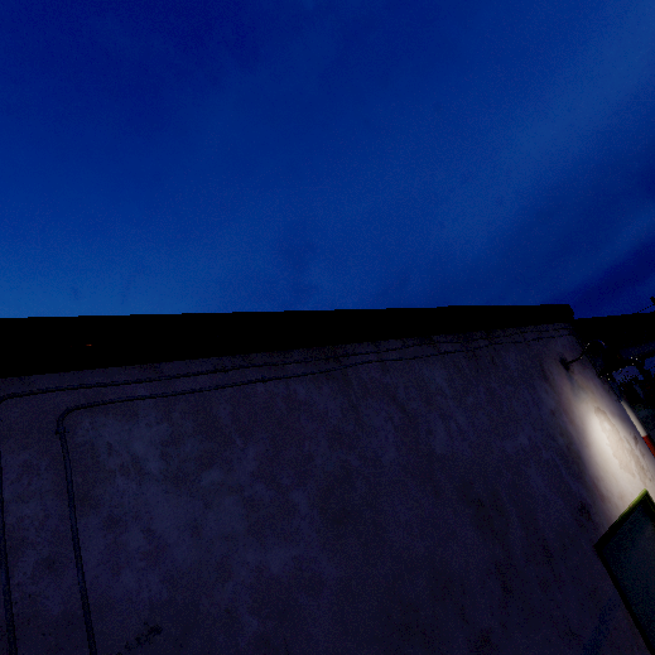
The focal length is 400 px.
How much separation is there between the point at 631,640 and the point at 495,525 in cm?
166

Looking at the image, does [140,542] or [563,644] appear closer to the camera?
[140,542]

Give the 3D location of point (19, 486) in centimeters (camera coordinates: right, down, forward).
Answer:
(-127, 67, 164)

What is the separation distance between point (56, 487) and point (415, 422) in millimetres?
2348

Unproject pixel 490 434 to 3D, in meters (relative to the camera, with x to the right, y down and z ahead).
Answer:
(1.47, 0.98, 3.59)

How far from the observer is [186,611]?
173 centimetres

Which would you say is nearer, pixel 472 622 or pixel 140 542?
pixel 140 542

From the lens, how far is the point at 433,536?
267 centimetres

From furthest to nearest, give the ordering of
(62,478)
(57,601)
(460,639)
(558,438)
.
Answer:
1. (558,438)
2. (460,639)
3. (62,478)
4. (57,601)

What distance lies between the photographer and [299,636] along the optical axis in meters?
1.92

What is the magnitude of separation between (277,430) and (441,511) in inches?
53.8

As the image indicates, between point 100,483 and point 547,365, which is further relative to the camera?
point 547,365

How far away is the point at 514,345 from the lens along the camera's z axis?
185 inches

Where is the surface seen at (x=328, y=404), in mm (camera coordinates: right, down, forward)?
(10, 542, 2752)

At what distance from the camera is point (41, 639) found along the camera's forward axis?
1448 millimetres

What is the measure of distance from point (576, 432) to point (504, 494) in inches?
70.8

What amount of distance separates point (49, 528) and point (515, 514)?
3.21m

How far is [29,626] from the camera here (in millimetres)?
1449

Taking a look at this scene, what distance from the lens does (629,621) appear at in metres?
3.35

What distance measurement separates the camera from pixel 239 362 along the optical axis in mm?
2528

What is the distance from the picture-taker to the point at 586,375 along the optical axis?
542cm

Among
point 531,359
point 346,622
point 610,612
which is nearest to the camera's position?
point 346,622

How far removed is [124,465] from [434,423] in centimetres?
229
